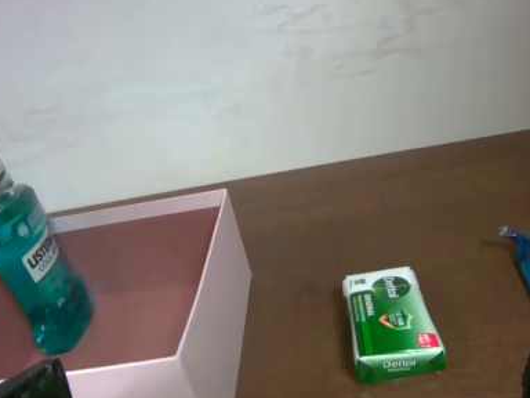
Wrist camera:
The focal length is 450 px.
> To get the green Dettol soap bar farther from the gripper, should someone slide it right or left in the camera image?
right
> Tapping the green Dettol soap bar on its left edge sends it which way, away from the centre or toward the centre of the image?
away from the centre
> If this photo were flipped upside down, would the bottle seen at 10,234 appear above the green Dettol soap bar?
no
> If this photo were turned upside down, which would then appear higher in it: the bottle seen at 10,234 or the green Dettol soap bar?
the green Dettol soap bar
